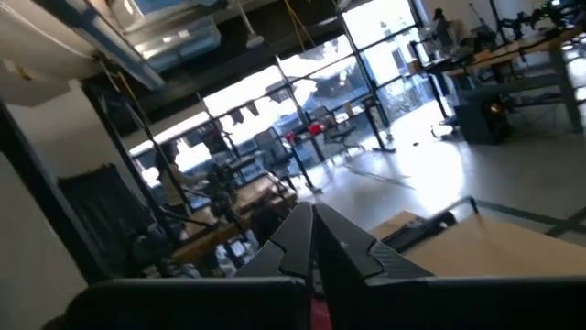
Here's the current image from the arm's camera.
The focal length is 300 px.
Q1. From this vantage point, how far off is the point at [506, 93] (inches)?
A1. Estimated at 120 in.

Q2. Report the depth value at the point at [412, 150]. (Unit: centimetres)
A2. I'd estimate 415 cm.

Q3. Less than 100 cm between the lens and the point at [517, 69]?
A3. no

